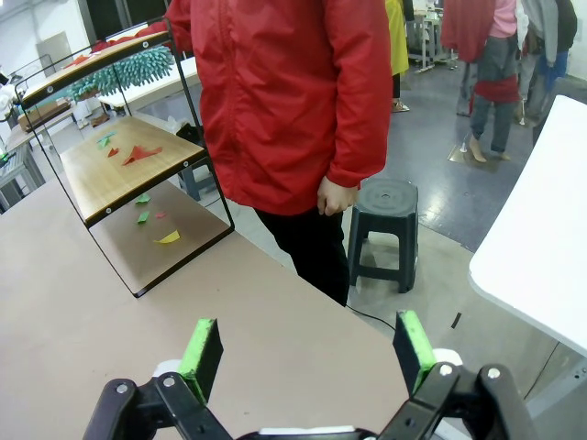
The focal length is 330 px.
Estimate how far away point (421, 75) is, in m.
3.86
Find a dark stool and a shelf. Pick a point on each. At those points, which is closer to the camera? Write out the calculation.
Dark stool: at (385, 229), depth ≈ 128.6 cm
Shelf: at (119, 165), depth ≈ 48.8 cm
Compare the depths: 48.8 < 128.6
Answer: shelf
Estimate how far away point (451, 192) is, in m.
1.94
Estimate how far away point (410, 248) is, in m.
1.29
